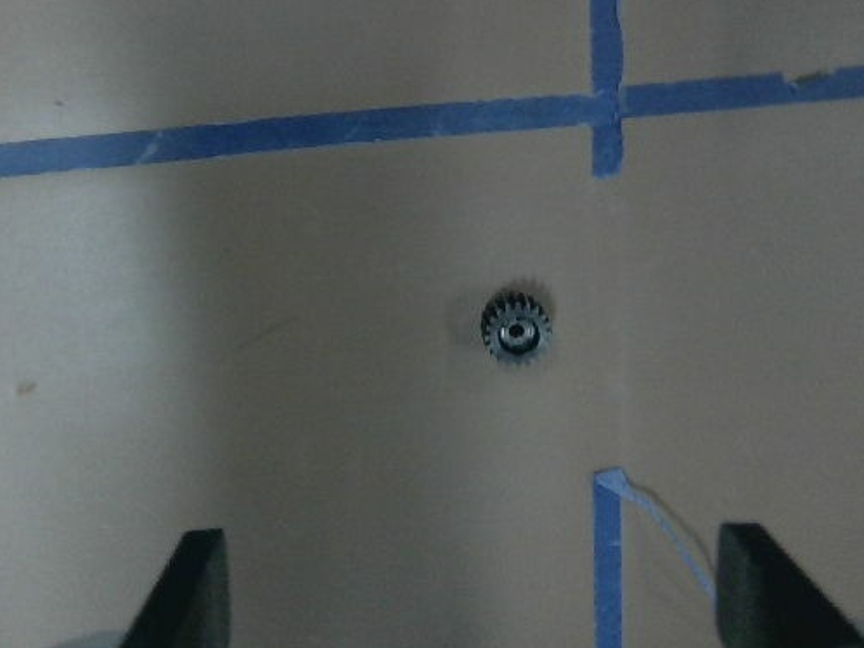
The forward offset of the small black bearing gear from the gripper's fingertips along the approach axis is 11 centimeters.
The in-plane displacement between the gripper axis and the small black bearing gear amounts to 2 centimeters right and 2 centimeters up.
